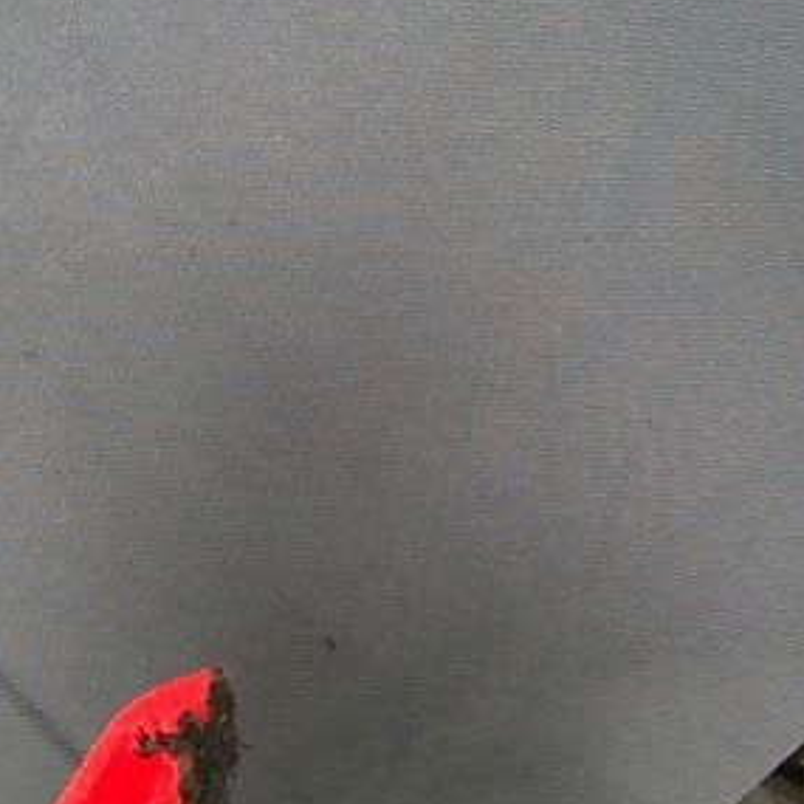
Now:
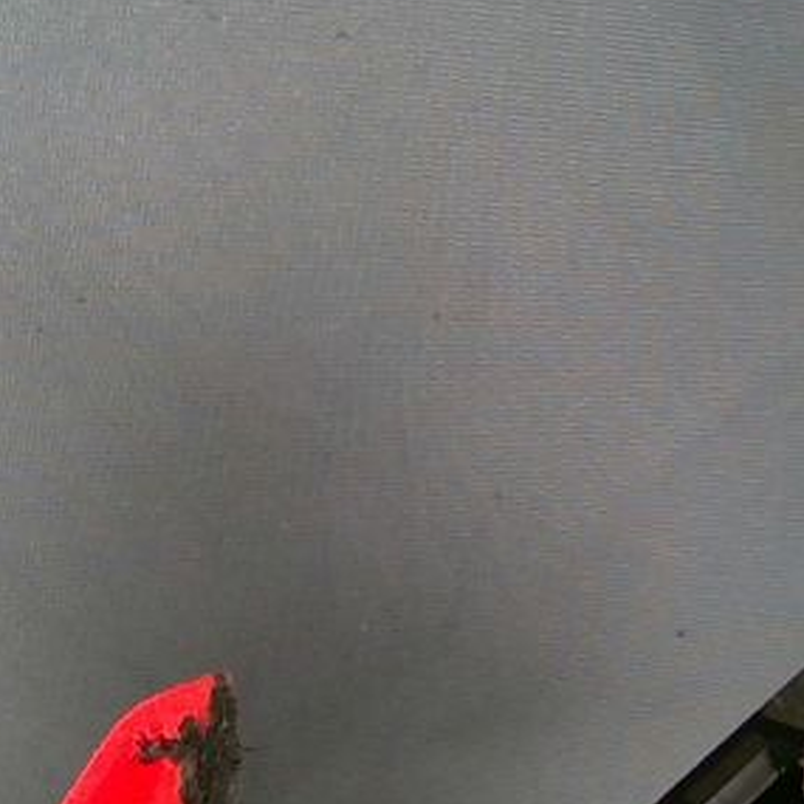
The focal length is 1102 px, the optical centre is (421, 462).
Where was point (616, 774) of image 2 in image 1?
[767, 711]
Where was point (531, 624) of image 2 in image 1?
[682, 556]
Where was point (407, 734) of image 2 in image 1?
[557, 667]
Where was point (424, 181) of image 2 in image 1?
[575, 98]
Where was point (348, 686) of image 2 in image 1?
[498, 617]
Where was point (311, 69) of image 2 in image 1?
out of view
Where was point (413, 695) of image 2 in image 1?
[563, 627]
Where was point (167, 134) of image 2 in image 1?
[318, 52]
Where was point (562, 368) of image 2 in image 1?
[715, 290]
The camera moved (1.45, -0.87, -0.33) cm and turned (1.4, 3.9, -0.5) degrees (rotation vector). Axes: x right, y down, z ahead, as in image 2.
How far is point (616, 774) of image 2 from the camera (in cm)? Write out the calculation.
In image 1: (767, 711)
Lens distortion: small
Corrected for the turn = (767, 711) rotated by (-1.4, -3.9, 0.5) degrees = (686, 737)
Shift in x = 686 - 616 = 70 px
Pixels from centre = 686 - 421 = 265 px
Depth = (focal length × move right - pixels from centre × move ahead) / shift = (1102 × 1.45 - 265 × (-0.33)) / 70 = (1597.9 - (-87.45)) / 70 = 1685.35 / 70 = 24.1 cm
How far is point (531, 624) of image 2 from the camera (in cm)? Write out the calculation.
In image 1: (682, 556)
Lens distortion: small
Corrected for the turn = (682, 556) rotated by (-1.4, -3.9, 0.5) degrees = (604, 584)
Shift in x = 604 - 531 = 73 px
Pixels from centre = 604 - 421 = 183 px
Depth = (focal length × move right - pixels from centre × move ahead) / shift = (1102 × 1.45 - 183 × (-0.33)) / 73 = (1597.9 - (-60.39)) / 73 = 1658.29 / 73 = 22.7 cm
